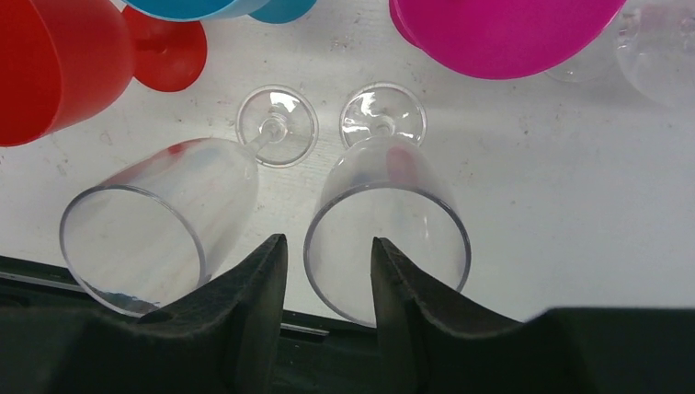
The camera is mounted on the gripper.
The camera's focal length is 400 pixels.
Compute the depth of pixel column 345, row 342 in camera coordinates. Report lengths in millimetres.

roughly 409 millimetres

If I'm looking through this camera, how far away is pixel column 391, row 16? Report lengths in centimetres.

roughly 29.1 centimetres

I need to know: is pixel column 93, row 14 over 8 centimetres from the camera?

yep

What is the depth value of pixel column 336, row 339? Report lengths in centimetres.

roughly 40.8 centimetres

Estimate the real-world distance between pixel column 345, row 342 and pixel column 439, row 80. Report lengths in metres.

roughly 0.269 metres

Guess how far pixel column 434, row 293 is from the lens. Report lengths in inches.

roughly 3.5 inches

